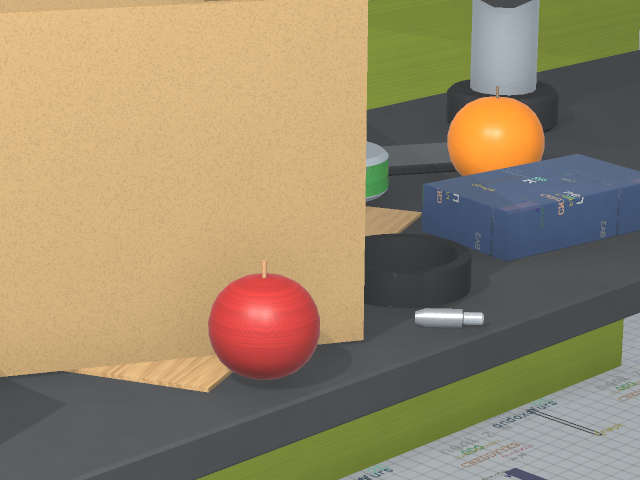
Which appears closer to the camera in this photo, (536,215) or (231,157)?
(231,157)

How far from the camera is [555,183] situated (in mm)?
1460

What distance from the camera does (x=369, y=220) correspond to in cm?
148.7

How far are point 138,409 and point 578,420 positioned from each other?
167.2 centimetres

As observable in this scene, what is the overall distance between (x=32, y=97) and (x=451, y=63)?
4.690 ft

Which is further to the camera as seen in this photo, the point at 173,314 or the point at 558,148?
the point at 558,148

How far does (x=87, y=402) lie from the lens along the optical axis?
3.695 ft

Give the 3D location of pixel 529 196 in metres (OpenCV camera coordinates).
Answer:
(0.155, -0.032, 1.424)

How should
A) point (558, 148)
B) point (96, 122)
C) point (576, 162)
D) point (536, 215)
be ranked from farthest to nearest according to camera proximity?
1. point (558, 148)
2. point (576, 162)
3. point (536, 215)
4. point (96, 122)

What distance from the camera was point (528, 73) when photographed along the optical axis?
5.816ft

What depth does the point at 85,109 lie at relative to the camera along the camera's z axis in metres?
1.13

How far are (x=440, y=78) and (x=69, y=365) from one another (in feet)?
4.54

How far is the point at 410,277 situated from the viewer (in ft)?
4.20

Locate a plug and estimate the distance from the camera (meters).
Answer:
(447, 318), 1.250 meters

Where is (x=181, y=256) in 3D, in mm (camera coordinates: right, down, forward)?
(-84, 10, 1172)

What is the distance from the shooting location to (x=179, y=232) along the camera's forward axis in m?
1.17

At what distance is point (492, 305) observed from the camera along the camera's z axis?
130.1 centimetres
